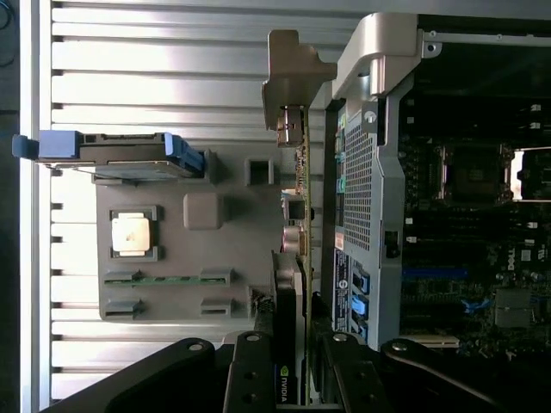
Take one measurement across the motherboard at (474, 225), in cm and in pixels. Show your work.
Actual span ≈ 30.7 cm
Edge pixels: (474, 98), (474, 355)
Span in the image = 355 − 98 = 257 px
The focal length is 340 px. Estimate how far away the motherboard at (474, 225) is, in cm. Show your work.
Depth = focal length × actual span / span in the image = 340 × 30.7 / 257 = 40.6 cm
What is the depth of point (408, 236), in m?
0.40
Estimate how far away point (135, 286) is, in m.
0.41
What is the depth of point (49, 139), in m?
0.25
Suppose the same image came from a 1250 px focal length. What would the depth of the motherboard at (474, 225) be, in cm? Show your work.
Depth = focal length × actual span / span in the image = 1250 × 30.7 / 257 = 149.3 cm
